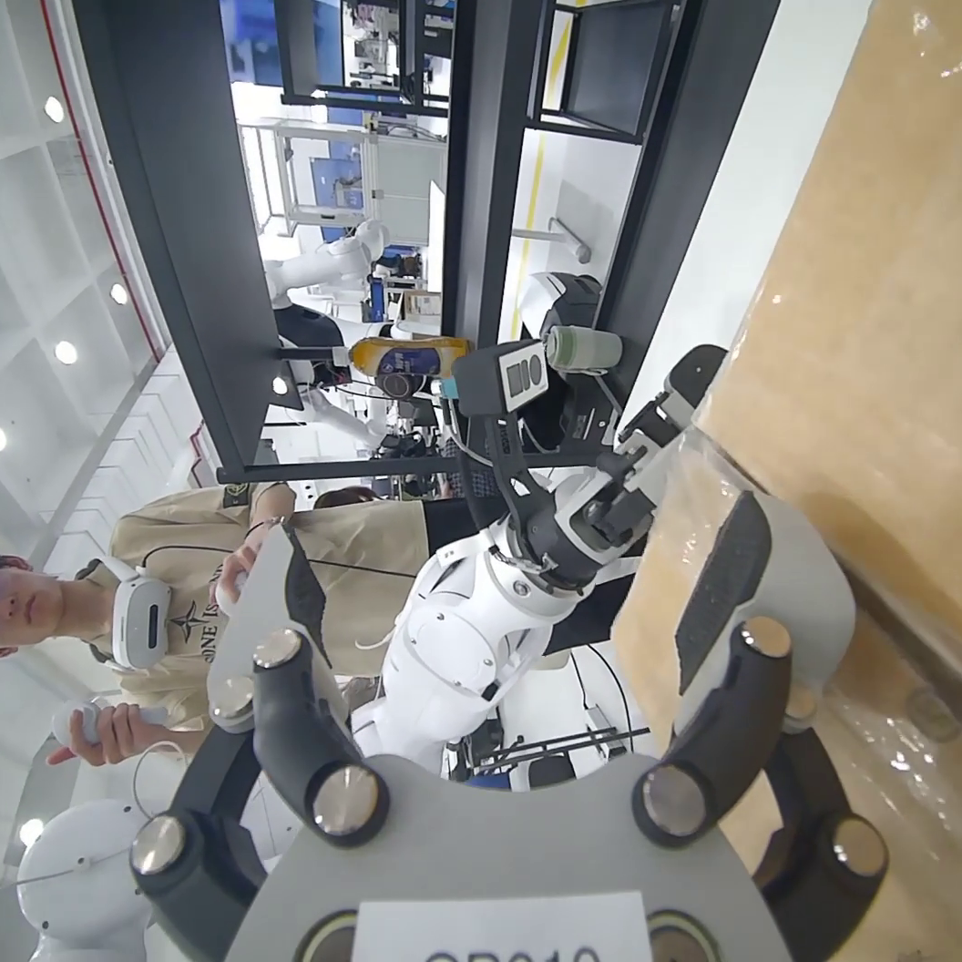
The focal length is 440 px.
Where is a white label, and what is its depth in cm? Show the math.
Pixel: (570, 926)
Endpoints: (356, 926), (646, 926)
Apparent span = 646 - 356 = 290 px
Physical span ≈ 3.1 cm
Depth = focal length · physical span / apparent span = 440 · 3.1 / 290 = 4.7 cm
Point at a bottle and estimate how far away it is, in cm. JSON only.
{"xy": [376, 355], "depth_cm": 64.7}
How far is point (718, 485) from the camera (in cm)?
13.4
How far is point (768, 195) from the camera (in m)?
0.298
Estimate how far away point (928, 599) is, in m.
0.081
